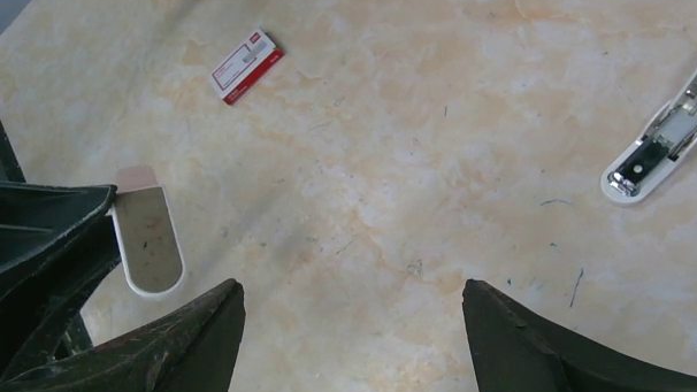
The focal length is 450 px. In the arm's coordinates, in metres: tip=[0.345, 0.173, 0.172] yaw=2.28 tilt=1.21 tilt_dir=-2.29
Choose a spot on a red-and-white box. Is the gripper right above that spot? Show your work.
Red-and-white box: pixel (257, 54)
Where the gripper would land: (446, 329)
Gap right in the picture ≈ -0.153 m
Gap up in the picture ≈ 0.244 m
Picture right, in the arm's axes = (cos(yaw), sin(yaw)) = (cos(2.28), sin(2.28)) = (-0.651, 0.759)
Picture up, in the arm's axes = (-sin(yaw), cos(yaw)) = (-0.759, -0.651)
Move = gap right × picture right + gap up × picture up = -0.153 × (-0.651, 0.759) + 0.244 × (-0.759, -0.651) = (-0.086, -0.275) m
Goal = tip + move = (0.345, 0.173) + (-0.086, -0.275) = (0.259, -0.102) m
Distance to move = √((-0.086)² + (-0.275)²) = 0.288 m
Lined up (within 0.02 m)? 0.288 ≥ 0.02, so no
